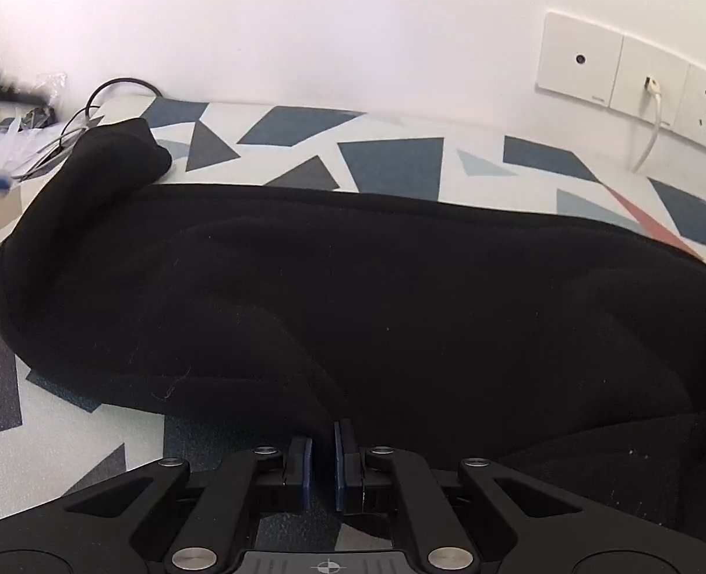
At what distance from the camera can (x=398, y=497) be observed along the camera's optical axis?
7.6 centimetres

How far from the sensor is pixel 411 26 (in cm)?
40.1

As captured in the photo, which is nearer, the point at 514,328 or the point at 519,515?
the point at 519,515

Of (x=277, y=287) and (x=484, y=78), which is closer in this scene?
(x=277, y=287)

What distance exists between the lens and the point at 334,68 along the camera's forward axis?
45.4cm

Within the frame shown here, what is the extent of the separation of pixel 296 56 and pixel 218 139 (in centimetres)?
14.1

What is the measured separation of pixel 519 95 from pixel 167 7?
0.431 metres

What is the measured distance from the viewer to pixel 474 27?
0.383 meters

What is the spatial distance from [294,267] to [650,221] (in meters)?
0.344

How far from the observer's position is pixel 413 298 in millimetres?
208

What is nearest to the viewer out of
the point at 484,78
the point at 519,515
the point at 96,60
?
the point at 519,515

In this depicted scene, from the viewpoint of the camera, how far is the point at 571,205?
34.4 cm

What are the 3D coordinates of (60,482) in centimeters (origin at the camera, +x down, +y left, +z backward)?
(9.3, 14.2, -16.1)

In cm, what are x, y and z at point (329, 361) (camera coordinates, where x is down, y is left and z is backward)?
(3.1, 1.0, -18.2)

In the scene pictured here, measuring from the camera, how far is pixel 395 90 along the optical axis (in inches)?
17.92

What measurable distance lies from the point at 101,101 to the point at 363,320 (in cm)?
58.3

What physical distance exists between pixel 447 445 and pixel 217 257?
0.449ft

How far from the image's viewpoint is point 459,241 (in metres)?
0.228

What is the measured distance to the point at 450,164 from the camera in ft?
1.253

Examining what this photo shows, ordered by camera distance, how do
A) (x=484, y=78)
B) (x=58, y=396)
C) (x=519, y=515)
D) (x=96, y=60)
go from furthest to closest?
(x=96, y=60)
(x=484, y=78)
(x=58, y=396)
(x=519, y=515)

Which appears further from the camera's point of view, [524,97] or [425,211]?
[524,97]

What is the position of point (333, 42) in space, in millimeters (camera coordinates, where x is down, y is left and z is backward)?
(-274, 18, -433)

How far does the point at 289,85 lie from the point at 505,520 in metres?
0.513
